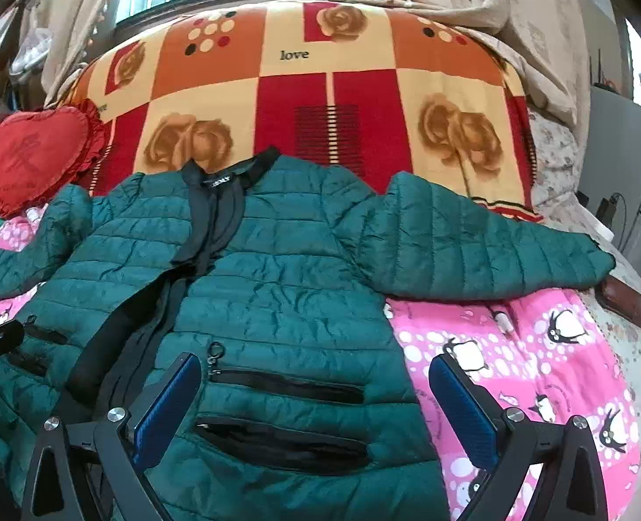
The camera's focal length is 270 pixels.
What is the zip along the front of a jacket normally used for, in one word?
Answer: Fastening
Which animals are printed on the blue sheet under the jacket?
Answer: The sheet is pink rather than blue, and it has penguins printed on it.
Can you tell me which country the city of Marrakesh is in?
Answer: Marrakesh is in Morocco.
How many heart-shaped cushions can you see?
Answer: Just one
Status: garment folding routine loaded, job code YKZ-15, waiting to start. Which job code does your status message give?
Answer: YKZ-15
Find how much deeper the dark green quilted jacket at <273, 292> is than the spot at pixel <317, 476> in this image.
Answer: 15.0 cm
